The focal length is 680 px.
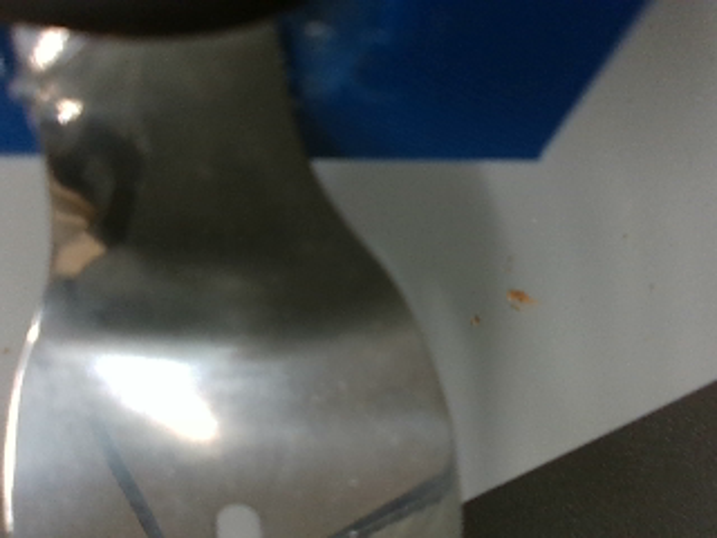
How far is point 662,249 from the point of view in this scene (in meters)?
0.133

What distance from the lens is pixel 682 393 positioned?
0.149 m

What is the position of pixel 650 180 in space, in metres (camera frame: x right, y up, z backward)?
(0.052, 0.016, -0.127)

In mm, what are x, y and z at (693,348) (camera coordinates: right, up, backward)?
(68, -17, -144)

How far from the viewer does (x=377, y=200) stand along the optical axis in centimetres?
12.2

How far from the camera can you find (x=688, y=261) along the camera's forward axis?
13.5cm

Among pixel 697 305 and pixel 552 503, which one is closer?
pixel 697 305

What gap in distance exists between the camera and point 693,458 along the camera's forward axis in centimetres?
32.4

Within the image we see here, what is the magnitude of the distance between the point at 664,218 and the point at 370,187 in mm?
57

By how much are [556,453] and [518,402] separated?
1.8cm

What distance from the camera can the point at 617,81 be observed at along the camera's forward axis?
11.9cm

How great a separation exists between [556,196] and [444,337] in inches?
1.36

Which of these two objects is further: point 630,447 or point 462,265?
point 630,447

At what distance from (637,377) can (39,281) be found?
0.390 ft

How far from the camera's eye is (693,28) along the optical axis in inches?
4.59

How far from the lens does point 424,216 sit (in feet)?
0.409

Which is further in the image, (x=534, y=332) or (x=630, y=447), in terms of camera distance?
(x=630, y=447)
